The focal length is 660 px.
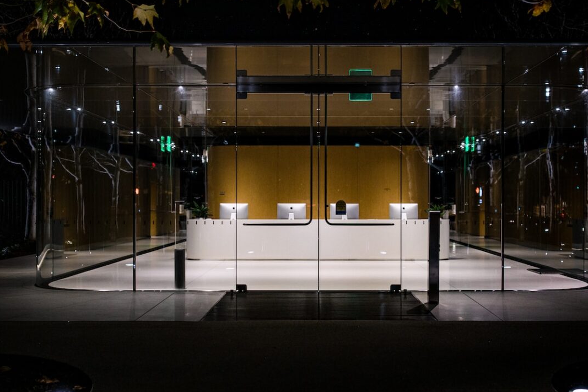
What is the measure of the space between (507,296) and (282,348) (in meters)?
4.99

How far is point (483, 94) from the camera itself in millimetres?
13131

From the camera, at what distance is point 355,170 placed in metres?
15.3

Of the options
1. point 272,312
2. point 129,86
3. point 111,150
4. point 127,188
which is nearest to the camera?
point 272,312

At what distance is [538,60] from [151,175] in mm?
9573

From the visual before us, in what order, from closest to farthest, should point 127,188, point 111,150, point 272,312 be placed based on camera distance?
1. point 272,312
2. point 111,150
3. point 127,188

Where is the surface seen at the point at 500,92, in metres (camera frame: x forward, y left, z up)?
(12.93, -4.04, 2.03)

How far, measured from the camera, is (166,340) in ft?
22.4

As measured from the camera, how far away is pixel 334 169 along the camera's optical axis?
51.0 feet

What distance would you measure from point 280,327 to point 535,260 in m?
11.2

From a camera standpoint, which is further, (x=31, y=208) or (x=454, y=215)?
(x=31, y=208)

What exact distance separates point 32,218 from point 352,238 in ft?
36.5

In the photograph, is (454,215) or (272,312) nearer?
(272,312)

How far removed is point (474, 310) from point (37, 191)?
843cm

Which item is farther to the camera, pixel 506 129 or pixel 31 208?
pixel 31 208

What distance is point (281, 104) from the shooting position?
15.0 meters

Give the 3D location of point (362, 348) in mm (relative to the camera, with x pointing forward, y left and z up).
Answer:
(6424, -671, -1482)

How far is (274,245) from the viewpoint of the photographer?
52.0ft

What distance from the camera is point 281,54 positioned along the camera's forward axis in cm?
1195

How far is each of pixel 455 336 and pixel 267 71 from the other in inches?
279

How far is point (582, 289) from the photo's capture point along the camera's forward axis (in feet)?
35.5

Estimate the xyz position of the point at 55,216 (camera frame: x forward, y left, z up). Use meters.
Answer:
(12.58, 4.45, -0.38)

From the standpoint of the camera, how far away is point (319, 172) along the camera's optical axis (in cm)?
1473
